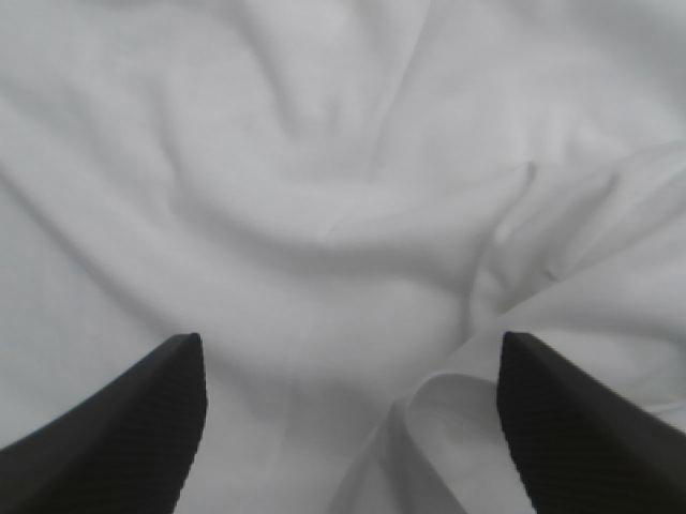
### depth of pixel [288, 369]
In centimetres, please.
20.7

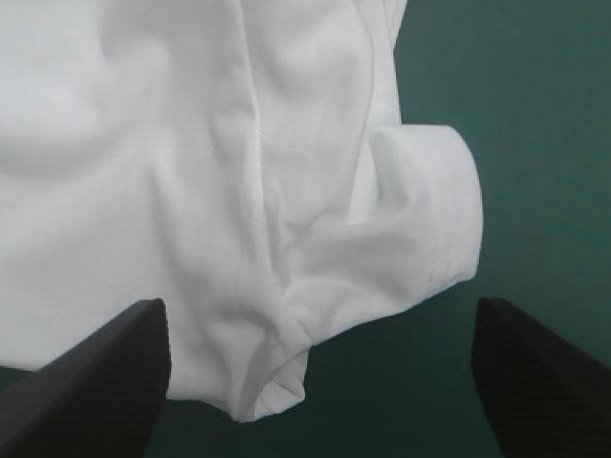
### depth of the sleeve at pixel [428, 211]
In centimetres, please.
15.4

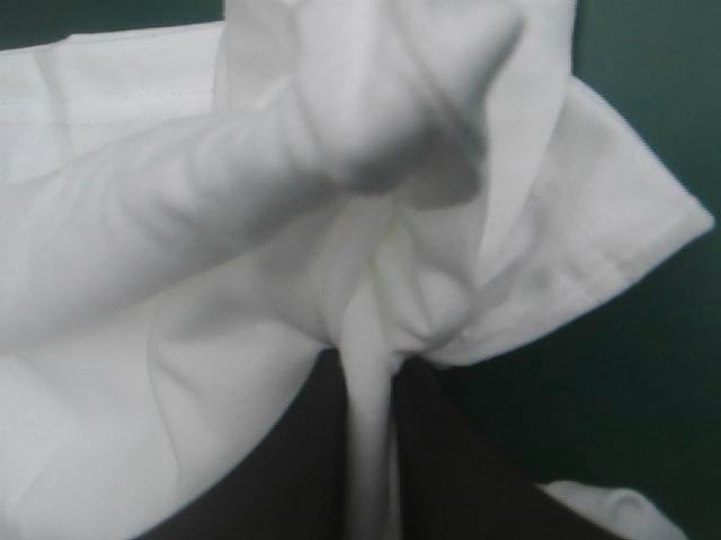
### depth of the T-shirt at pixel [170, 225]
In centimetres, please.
13.2

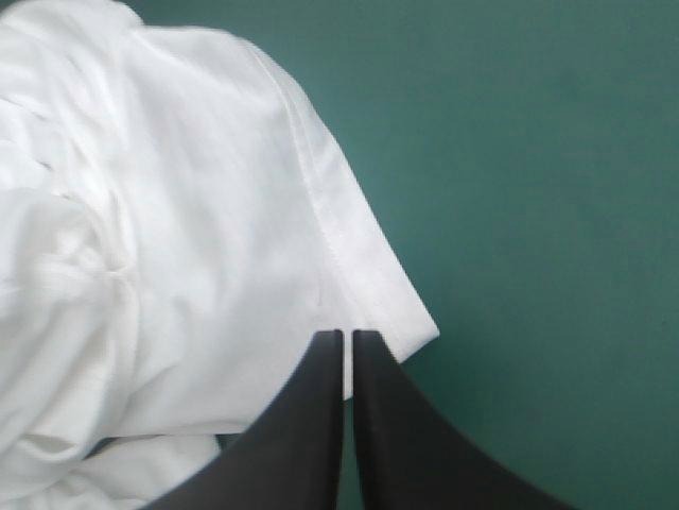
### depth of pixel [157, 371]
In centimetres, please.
19.7

